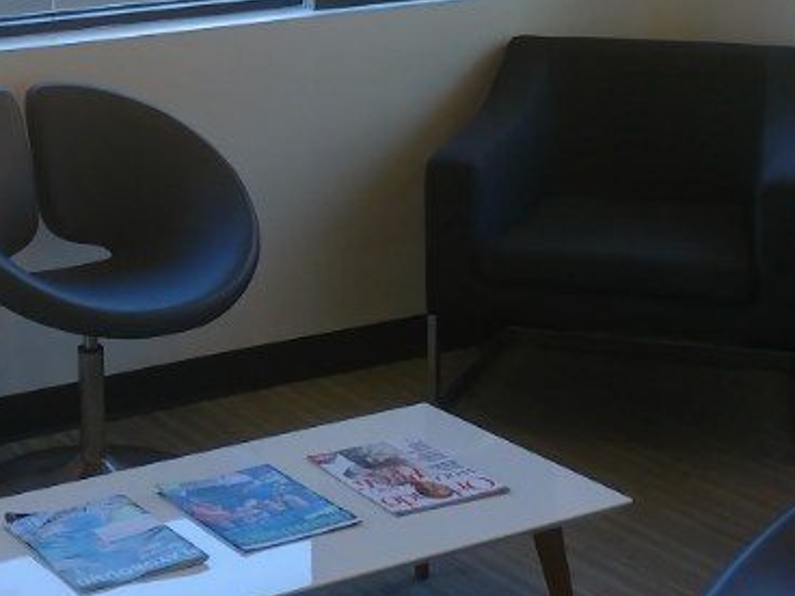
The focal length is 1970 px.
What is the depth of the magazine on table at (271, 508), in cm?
359.8
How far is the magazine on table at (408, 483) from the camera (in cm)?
373.8
